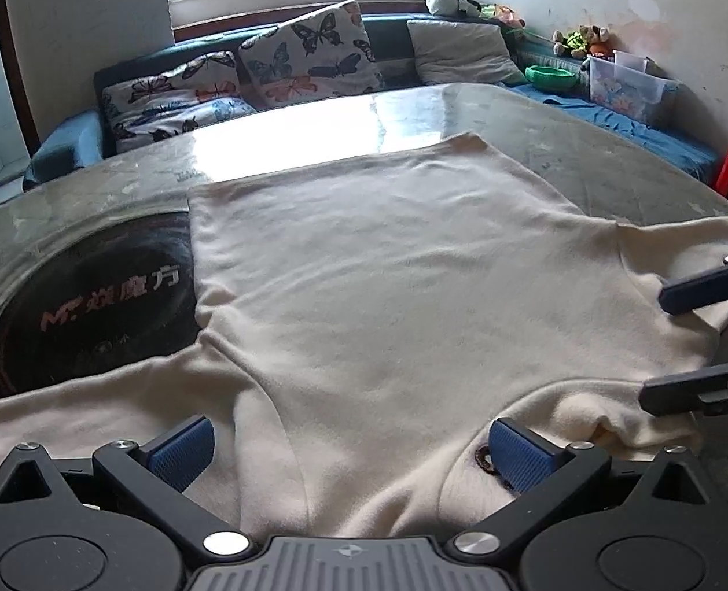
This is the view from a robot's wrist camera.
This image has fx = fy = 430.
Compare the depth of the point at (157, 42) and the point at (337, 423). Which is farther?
The point at (157, 42)

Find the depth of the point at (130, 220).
34.0 cm

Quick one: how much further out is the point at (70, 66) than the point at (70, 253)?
109.0 cm

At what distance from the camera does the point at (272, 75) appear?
168.7 cm

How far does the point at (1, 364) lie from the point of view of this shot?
21.1 cm

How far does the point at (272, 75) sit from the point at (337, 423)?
187.0 cm

